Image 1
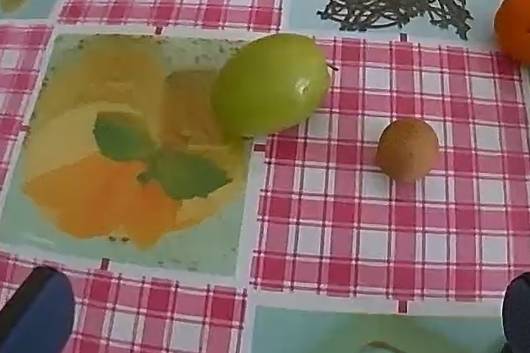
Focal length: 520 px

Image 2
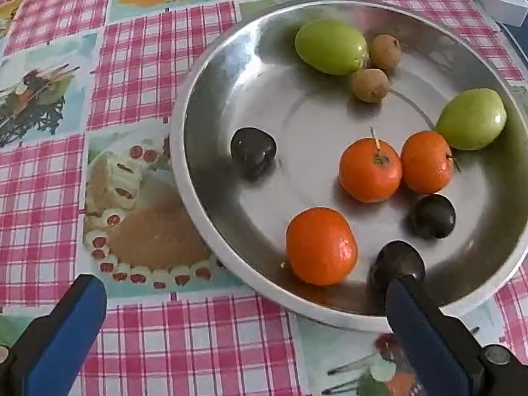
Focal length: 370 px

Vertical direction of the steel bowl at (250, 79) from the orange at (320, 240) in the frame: up
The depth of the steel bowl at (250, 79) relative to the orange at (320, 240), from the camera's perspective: farther.
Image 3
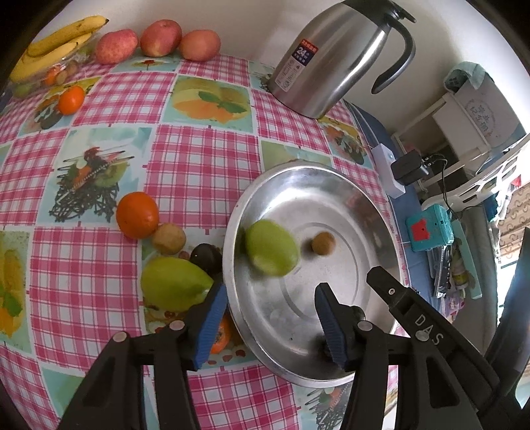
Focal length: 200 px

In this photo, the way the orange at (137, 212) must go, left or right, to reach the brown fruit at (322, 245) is right.
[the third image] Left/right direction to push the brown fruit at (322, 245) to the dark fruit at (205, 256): left.
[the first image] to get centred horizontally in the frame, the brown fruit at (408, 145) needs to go left.
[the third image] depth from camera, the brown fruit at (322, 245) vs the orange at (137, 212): farther
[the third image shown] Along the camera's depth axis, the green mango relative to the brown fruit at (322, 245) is closer.
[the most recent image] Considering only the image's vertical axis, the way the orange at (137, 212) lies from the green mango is up.
